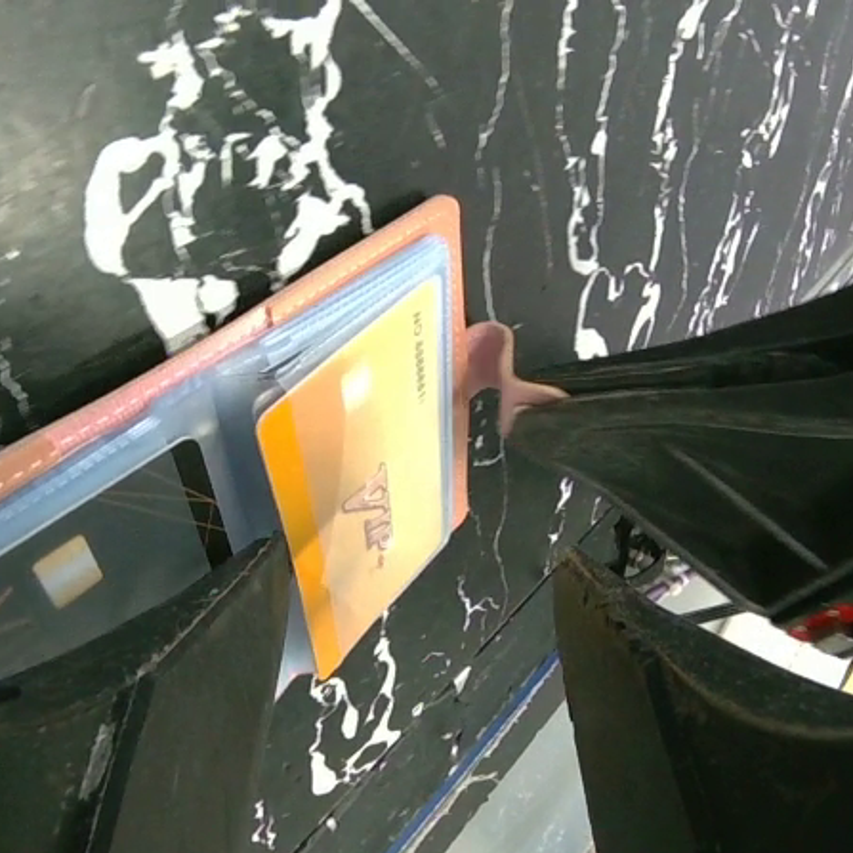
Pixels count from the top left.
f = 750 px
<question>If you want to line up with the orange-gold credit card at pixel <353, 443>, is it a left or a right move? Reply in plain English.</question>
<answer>Compared with the jaws, the orange-gold credit card at pixel <353, 443> is off to the left.</answer>
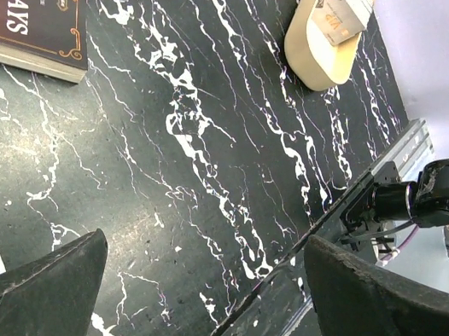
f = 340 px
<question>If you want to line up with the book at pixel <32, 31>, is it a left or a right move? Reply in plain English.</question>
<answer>Compared with the jaws, the book at pixel <32, 31> is off to the left.</answer>
